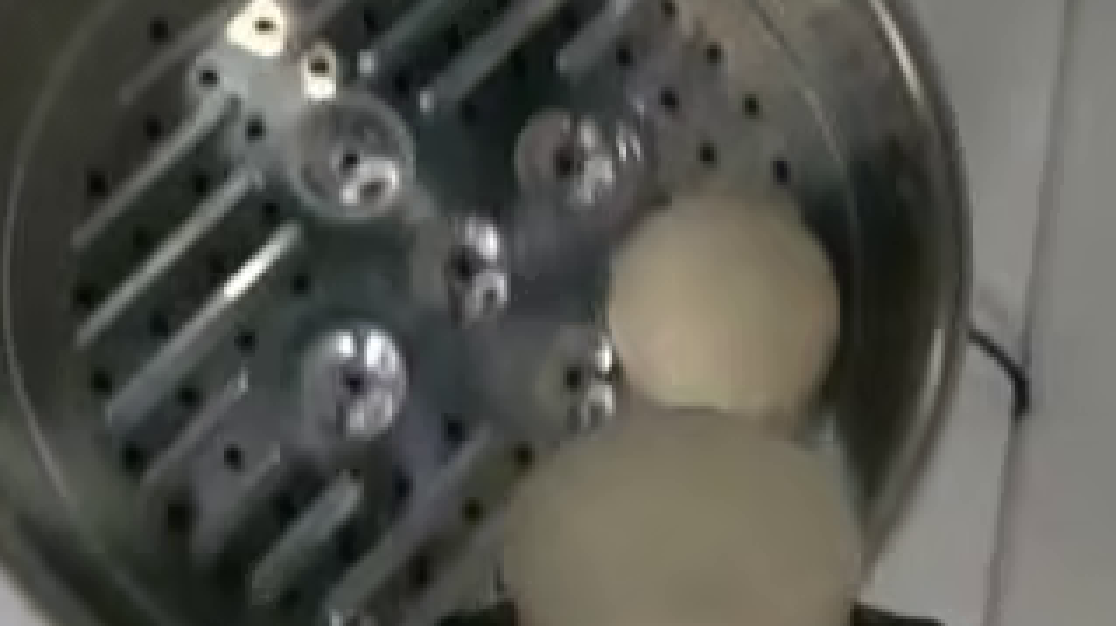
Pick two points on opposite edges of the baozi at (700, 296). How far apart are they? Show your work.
Real size: about 7.4 cm
Endpoints: (609, 281), (837, 319)
Apparent size = sqrt((837 - 609)^2 + (319 - 281)^2) = 231 px
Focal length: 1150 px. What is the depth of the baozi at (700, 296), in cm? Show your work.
Distance from the camera = focal length * real size / apparent size = 1150 * 7.4 / 231 = 36.8 cm
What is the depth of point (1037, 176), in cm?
59.1
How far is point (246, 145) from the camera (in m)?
0.372
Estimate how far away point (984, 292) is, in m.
0.578
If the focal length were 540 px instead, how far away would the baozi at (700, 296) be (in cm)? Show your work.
Distance from the camera = focal length * real size / apparent size = 540 * 7.4 / 231 = 17.3 cm
